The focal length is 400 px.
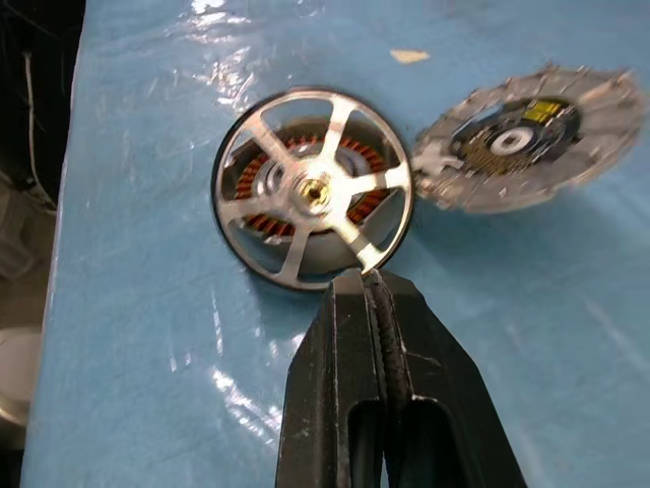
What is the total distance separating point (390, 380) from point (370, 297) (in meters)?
0.021

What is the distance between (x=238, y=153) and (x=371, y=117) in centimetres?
6.7

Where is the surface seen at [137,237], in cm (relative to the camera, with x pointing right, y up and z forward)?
(-10.6, 0.4, 23.3)

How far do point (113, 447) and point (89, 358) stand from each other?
0.150 ft

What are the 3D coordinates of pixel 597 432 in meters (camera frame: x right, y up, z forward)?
(0.099, -0.067, 0.142)

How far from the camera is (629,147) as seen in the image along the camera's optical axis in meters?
0.139

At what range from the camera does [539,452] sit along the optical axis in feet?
0.459

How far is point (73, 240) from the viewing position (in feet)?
0.785

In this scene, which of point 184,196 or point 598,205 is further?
point 184,196

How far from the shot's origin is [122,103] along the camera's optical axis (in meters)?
0.342

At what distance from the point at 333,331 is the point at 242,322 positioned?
126mm

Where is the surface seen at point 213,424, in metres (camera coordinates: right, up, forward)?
(-0.043, -0.073, 0.162)

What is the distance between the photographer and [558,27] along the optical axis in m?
0.344

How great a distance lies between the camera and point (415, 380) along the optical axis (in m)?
0.062

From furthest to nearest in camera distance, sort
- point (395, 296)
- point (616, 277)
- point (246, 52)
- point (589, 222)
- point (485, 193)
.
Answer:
point (246, 52) > point (589, 222) > point (616, 277) > point (485, 193) > point (395, 296)

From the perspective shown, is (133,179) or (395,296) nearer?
(395,296)

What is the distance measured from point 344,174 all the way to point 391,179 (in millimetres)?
23

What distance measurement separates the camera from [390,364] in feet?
0.221

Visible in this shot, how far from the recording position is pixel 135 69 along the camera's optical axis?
1.252ft

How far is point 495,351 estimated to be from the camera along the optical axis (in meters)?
0.165

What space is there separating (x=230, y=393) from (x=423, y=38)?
0.337 m

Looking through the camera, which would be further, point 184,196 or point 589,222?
point 184,196

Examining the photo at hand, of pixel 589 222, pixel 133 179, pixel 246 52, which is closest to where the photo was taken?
pixel 589 222
